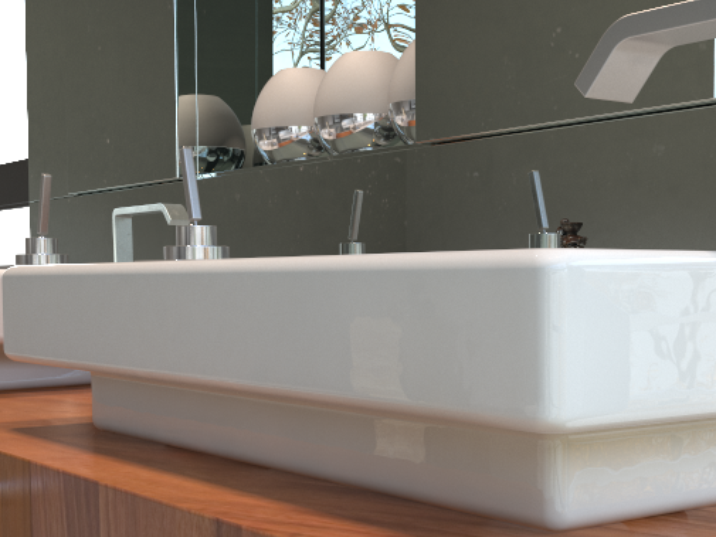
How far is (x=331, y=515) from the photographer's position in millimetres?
714

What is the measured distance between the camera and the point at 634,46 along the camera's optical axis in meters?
0.71

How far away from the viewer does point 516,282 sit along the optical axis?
1.94 feet

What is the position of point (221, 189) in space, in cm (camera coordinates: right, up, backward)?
(-18, 10, -169)

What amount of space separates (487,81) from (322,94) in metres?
0.37

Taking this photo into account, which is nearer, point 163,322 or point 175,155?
point 163,322

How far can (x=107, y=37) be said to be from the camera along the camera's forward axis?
1951 mm

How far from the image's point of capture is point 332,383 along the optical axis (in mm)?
724

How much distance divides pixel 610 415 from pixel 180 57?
4.20 feet

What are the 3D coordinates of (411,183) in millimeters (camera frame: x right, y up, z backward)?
(58, 90, -1343)

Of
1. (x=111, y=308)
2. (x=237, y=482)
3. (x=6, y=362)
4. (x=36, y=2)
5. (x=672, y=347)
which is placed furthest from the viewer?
(x=36, y=2)

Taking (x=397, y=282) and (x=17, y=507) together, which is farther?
(x=17, y=507)

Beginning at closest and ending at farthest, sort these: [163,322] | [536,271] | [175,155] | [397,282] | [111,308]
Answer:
[536,271], [397,282], [163,322], [111,308], [175,155]

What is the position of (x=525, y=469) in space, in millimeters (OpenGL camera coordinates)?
(89, -107, -658)

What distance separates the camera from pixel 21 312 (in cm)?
114

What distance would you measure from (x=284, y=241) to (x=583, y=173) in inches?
20.7

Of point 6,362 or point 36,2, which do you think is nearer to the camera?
point 6,362

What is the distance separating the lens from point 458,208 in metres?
1.28

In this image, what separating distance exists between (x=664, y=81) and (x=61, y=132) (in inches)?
53.3

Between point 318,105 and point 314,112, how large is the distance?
2 centimetres

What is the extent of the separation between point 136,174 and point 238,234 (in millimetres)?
285

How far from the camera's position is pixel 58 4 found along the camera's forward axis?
2.16m

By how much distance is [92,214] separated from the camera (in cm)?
205
